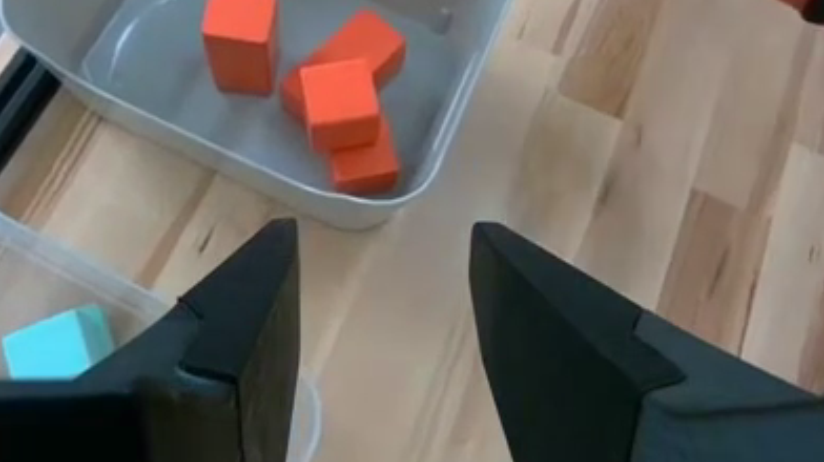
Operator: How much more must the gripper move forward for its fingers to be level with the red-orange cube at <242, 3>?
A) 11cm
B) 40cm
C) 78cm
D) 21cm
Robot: D
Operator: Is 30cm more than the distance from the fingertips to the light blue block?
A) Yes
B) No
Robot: A
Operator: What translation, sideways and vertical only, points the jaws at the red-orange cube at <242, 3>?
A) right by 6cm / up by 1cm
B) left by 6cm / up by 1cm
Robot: B
